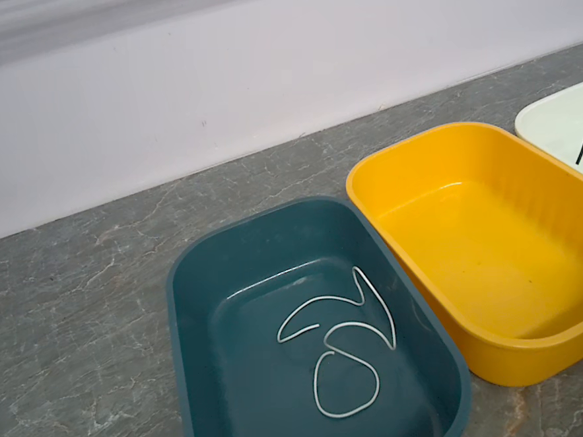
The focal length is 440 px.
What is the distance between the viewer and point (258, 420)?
1.033 ft

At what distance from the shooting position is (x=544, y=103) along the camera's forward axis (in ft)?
1.432

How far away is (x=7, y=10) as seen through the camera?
529mm

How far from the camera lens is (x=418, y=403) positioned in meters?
0.294

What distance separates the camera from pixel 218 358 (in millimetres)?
364

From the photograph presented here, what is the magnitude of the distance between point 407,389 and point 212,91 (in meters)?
0.447

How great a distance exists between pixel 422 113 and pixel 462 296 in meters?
0.321

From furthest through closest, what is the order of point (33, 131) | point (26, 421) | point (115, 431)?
1. point (33, 131)
2. point (26, 421)
3. point (115, 431)

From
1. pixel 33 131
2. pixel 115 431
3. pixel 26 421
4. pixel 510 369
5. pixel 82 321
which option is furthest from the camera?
pixel 33 131

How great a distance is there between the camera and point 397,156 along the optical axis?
0.435m

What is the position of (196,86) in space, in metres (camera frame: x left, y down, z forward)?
(0.116, -0.153, 0.605)

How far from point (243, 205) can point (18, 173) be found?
0.291 metres

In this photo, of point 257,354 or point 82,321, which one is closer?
point 257,354

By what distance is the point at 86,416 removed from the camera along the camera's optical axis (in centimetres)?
36.4

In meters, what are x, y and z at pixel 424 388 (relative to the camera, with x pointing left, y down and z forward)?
(-0.095, 0.112, 0.296)

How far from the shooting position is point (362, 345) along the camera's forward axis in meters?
0.342

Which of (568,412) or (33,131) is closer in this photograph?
(568,412)

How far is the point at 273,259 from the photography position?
415 mm

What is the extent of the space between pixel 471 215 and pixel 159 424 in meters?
0.328

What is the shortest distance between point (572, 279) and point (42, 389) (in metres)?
0.458

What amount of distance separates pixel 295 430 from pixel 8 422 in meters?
0.246

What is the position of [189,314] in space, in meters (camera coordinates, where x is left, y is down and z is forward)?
(0.079, 0.073, 0.361)

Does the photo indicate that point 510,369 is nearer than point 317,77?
Yes
